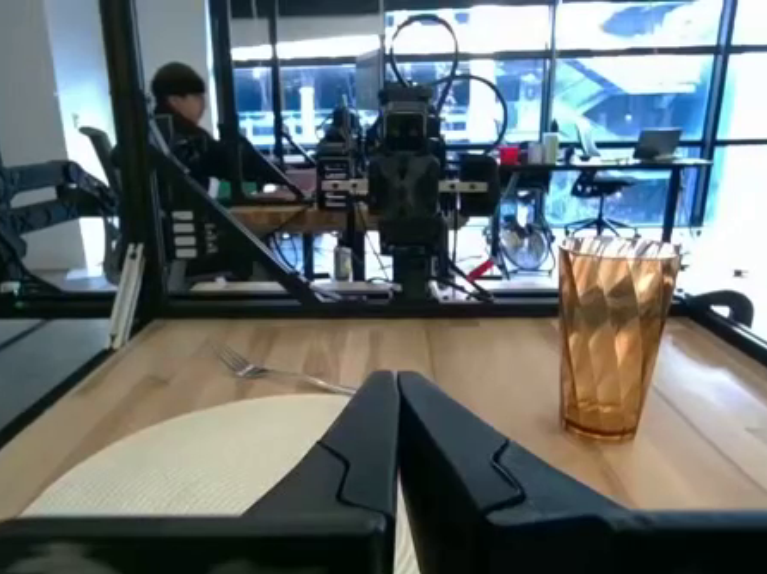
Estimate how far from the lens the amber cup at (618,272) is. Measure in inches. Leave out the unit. 16.3
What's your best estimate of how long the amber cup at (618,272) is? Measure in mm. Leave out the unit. 163
